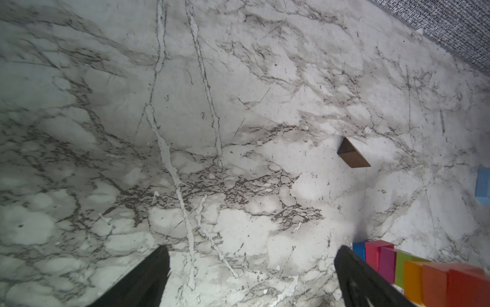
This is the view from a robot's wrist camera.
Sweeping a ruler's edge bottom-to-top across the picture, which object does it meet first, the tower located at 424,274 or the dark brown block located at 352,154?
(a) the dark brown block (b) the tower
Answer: (b) the tower
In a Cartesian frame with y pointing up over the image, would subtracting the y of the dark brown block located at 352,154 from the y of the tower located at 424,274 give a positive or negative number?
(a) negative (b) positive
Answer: (a) negative
